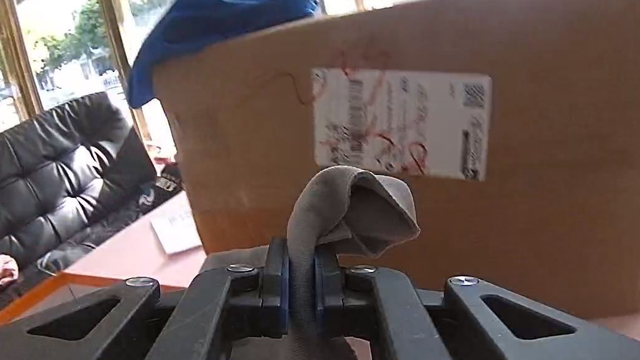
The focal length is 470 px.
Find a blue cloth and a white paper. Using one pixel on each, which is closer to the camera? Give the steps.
Blue cloth: at (211, 12), depth ≈ 37.7 cm
White paper: at (387, 121), depth ≈ 33.4 cm
Comparison: 33.4 < 37.7
Closer to the camera: white paper
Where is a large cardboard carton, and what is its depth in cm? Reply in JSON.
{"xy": [549, 208], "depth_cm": 30.7}
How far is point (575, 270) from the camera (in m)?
0.32
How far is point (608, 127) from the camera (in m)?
0.27
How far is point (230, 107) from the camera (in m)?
0.38
